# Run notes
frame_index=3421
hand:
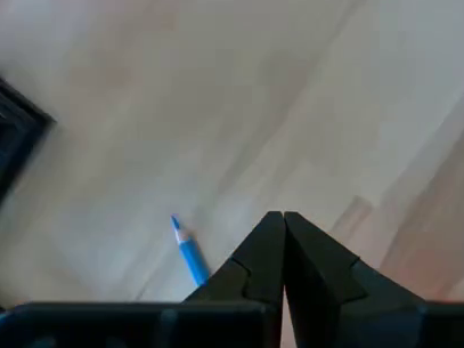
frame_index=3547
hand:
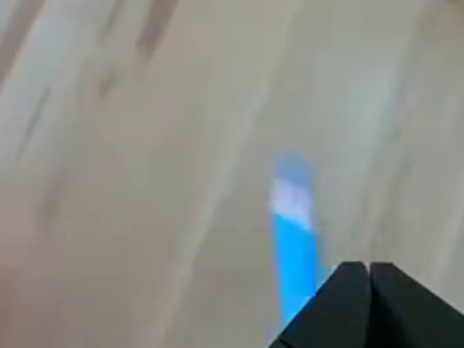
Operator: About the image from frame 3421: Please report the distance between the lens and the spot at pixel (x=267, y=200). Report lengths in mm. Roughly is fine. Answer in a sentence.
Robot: It's roughly 191 millimetres from the lens.
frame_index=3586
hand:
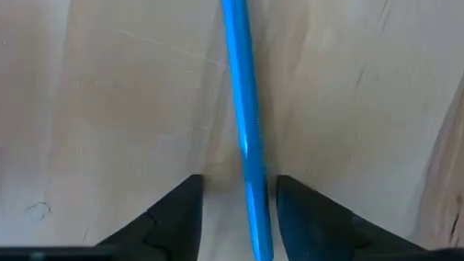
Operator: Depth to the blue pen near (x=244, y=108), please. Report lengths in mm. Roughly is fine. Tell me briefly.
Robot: About 96 millimetres.
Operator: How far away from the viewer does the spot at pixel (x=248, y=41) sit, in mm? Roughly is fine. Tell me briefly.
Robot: Depth: 93 millimetres.
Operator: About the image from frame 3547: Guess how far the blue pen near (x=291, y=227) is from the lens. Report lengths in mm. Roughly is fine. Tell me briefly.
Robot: 235 millimetres.
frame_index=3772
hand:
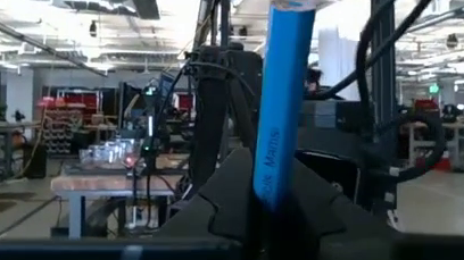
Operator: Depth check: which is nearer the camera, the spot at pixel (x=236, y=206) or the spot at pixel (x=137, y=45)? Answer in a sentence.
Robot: The spot at pixel (x=236, y=206) is closest.
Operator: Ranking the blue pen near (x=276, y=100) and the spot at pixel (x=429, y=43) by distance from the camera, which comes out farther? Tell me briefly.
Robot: Looks like the spot at pixel (x=429, y=43).
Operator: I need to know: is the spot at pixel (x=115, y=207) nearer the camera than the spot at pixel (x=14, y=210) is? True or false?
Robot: True.
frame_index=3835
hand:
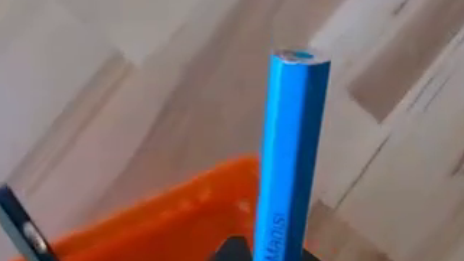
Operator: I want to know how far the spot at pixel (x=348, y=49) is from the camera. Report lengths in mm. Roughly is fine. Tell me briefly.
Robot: About 196 millimetres.
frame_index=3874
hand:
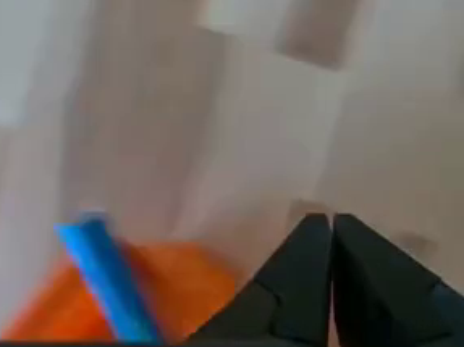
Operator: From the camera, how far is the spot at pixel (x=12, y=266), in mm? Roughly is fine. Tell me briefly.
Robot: Roughly 174 millimetres from the viewpoint.
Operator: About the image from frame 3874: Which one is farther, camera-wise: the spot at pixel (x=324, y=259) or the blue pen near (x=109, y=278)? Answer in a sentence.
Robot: The blue pen near (x=109, y=278), it's more distant.
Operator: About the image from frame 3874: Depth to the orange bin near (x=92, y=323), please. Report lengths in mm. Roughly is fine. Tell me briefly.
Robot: Depth: 172 millimetres.
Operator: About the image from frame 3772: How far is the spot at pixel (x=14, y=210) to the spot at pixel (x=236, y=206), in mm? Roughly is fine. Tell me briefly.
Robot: Close to 4414 millimetres.
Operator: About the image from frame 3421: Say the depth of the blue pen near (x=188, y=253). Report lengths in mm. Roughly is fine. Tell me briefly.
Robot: 202 millimetres from the camera.
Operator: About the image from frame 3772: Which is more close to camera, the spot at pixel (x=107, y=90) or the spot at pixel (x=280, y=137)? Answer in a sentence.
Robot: The spot at pixel (x=280, y=137) is closer to the camera.
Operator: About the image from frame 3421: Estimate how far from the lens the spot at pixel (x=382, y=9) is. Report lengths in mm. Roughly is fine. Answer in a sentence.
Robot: It's roughly 170 millimetres from the lens.
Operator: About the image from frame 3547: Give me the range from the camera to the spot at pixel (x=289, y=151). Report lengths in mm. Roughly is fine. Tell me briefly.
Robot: Roughly 239 millimetres from the viewpoint.
